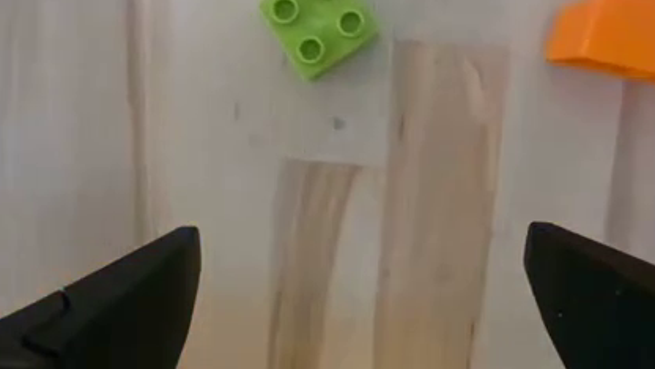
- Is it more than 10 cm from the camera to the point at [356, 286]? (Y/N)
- Y
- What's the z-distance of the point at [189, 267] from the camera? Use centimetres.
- 9.9 cm
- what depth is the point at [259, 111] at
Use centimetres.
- 19.8 cm
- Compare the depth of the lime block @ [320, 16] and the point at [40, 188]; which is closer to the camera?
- the lime block @ [320, 16]
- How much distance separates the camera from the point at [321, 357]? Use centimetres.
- 21.9 cm
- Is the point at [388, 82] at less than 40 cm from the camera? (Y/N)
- Y
